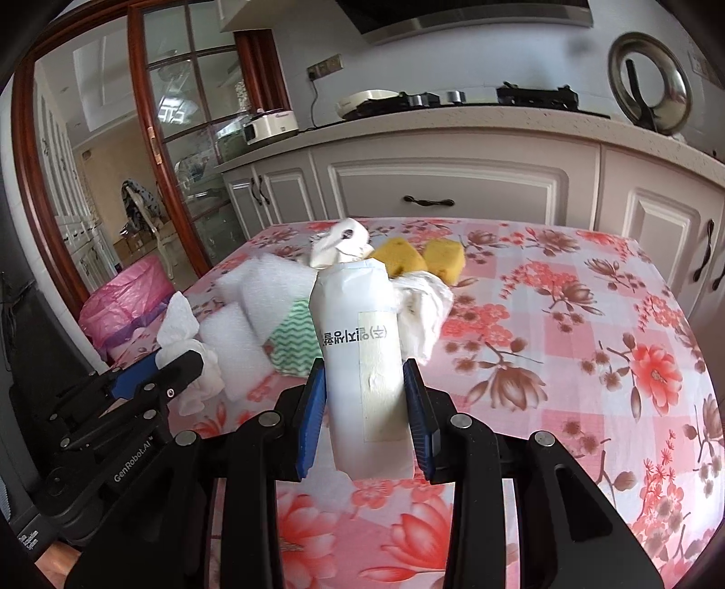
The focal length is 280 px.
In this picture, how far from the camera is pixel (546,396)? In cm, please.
17.4 centimetres.
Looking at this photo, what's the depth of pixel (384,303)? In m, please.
0.113 metres.
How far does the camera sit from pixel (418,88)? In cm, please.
89.8 centimetres.
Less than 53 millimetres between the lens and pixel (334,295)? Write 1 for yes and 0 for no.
0
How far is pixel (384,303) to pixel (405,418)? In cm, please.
4.7 centimetres.
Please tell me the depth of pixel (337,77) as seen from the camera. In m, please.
1.064 metres.
